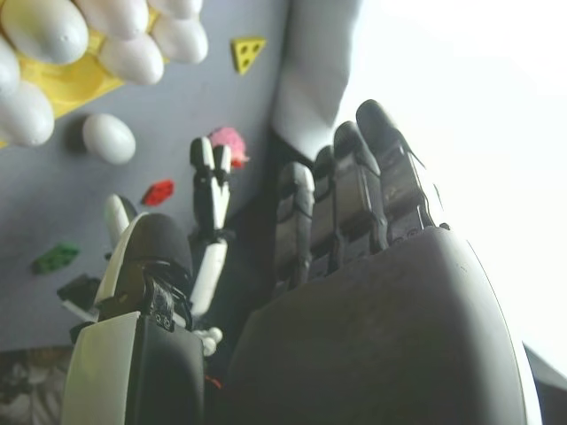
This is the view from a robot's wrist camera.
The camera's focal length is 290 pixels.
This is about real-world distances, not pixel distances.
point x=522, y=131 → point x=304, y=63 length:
12.0 inches
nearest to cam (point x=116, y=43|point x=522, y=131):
point x=116, y=43
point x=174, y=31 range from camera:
8.9 inches
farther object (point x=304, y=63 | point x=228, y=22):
point x=304, y=63
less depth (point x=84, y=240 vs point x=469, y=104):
point x=469, y=104
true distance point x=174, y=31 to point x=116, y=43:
1.8 inches
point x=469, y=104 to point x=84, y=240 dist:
21.6 inches
